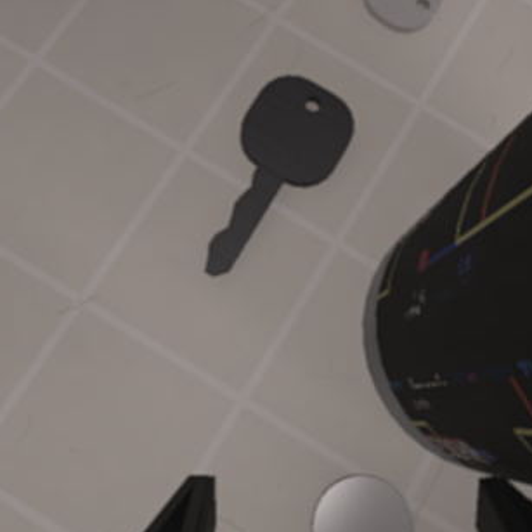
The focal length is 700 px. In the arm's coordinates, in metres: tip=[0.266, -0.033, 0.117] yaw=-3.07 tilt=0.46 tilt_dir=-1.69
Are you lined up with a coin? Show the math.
Coin: at (361, 527)
Spot straight below the gripper: (312, 475)
Offset right in the image: about 0.010 m
Offset up in the image: about -0.011 m
Image right, in the arm's axes = (cos(yaw), sin(yaw)) = (cos(-3.07), sin(-3.07)) = (-0.997, -0.072)
Image up, in the arm's axes = (-sin(yaw), cos(yaw)) = (0.072, -0.997)
Move = offset right * image right + offset up * image up = 0.010 * (-0.997, -0.072) + (-0.011) * (0.072, -0.997) = (-0.011, 0.010) m
New position = tip + move = (0.266, -0.033) + (-0.011, 0.010) = (0.255, -0.023) m
Length of the move = sqrt((-0.011)^2 + 0.010^2) = 0.015 m
Lined up (within 0.02 m)? 0.015 < 0.02, so yes
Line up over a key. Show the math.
Key: at (281, 155)
Spot straight below the gripper: (312, 475)
Offset right in the image: about -0.009 m
Offset up in the image: about 0.076 m
Image right, in the arm's axes = (cos(yaw), sin(yaw)) = (cos(-3.07), sin(-3.07)) = (-0.997, -0.072)
Image up, in the arm's axes = (-sin(yaw), cos(yaw)) = (0.072, -0.997)
Move = offset right * image right + offset up * image up = -0.009 * (-0.997, -0.072) + 0.076 * (0.072, -0.997) = (0.014, -0.075) m
New position = tip + move = (0.266, -0.033) + (0.014, -0.075) = (0.280, -0.108) m
Length of the move = sqrt(0.014^2 + (-0.075)^2) = 0.076 m
Lined up already (within 0.02 m)? 0.076 >= 0.02, so no
